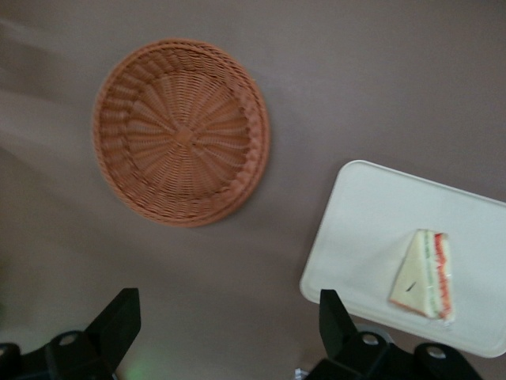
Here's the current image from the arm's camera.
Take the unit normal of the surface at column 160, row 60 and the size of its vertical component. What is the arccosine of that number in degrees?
Roughly 60 degrees.
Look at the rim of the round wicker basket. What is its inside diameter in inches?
Roughly 10.8 in.
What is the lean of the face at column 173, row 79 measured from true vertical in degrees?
Roughly 86 degrees.
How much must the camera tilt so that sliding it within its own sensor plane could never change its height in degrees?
Roughly 11 degrees.
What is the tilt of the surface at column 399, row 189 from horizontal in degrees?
Roughly 0 degrees.
